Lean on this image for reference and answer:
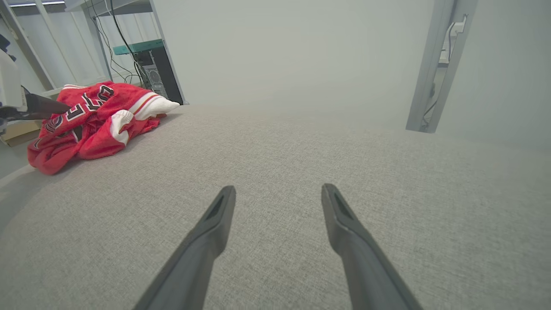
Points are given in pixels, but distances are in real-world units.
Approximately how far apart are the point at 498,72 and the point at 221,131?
1.814 feet

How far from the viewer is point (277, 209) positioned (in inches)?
7.24

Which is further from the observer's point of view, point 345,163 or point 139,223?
point 345,163

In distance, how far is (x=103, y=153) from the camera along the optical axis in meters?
0.312

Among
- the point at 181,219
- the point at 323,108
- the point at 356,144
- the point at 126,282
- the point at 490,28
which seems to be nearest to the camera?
the point at 126,282

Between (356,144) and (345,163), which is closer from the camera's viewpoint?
(345,163)

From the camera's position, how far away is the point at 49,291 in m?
0.154

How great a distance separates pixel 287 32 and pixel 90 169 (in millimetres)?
576

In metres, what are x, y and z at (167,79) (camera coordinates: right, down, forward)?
(-0.818, -0.695, 1.600)

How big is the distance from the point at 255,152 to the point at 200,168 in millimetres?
69

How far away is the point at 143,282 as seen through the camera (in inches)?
5.79

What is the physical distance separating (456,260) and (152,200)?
0.254m

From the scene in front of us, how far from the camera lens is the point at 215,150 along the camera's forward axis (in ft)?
0.934

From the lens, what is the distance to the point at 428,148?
24.7 centimetres

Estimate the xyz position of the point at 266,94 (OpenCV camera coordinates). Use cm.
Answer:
(-3.3, -27.1, 75.3)

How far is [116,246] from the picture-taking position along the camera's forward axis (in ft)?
0.575

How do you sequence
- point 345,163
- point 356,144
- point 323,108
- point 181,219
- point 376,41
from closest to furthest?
point 181,219, point 345,163, point 356,144, point 376,41, point 323,108

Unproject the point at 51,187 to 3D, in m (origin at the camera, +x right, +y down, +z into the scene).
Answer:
(-0.297, 0.021, 0.271)

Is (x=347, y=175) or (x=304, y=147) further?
(x=304, y=147)

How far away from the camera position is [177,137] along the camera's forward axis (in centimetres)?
33.8

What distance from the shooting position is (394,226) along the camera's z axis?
15.7 cm

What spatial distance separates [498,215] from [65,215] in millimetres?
397

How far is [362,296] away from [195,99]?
1.080m
